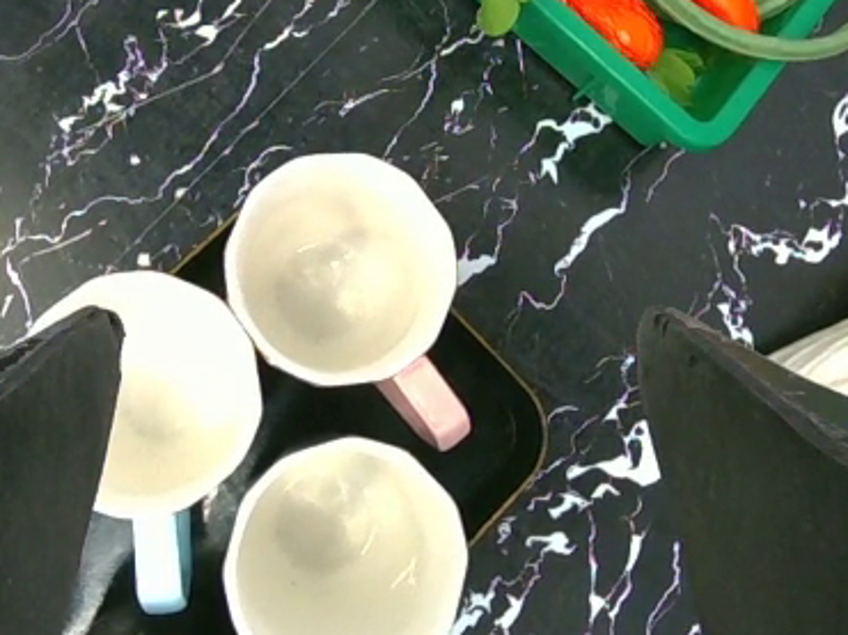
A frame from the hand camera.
Input: Which way would a fan aimed from the light blue cup at (186,420) at the pink-handled cup at (340,255) push the air, right or left as seen by the camera?
Output: Right.
Input: If the pink-handled cup at (340,255) started tipping sideways toward the light blue cup at (186,420), which side of the pink-handled cup at (340,255), left or right as the camera sees it, would need a brace?
Output: Left.
